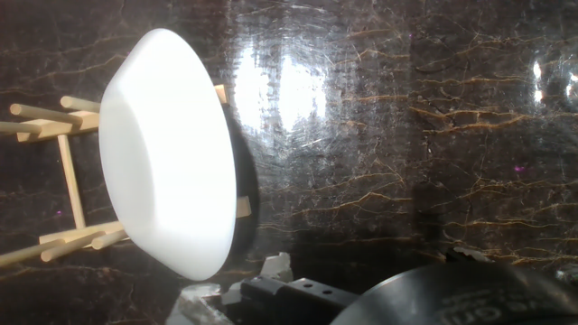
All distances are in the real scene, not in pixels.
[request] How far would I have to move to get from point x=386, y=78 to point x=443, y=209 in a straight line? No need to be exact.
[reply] 148 millimetres
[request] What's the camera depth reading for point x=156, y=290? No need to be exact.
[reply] 427 millimetres
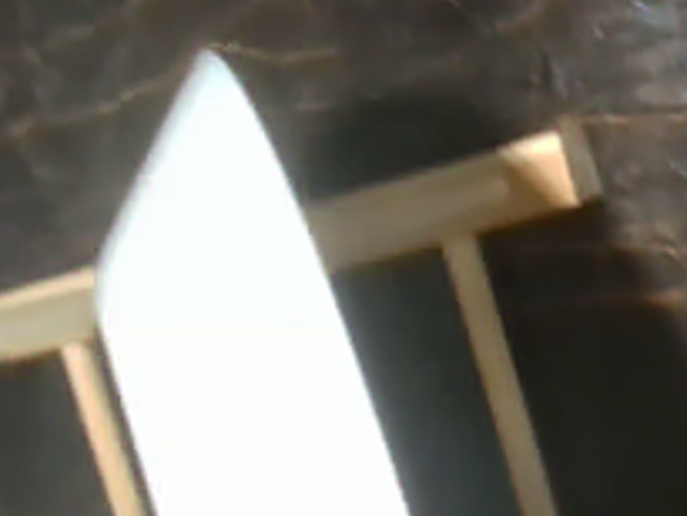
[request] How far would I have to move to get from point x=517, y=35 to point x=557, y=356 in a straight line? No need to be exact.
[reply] 86 millimetres
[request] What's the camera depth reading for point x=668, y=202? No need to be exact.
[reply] 382 millimetres
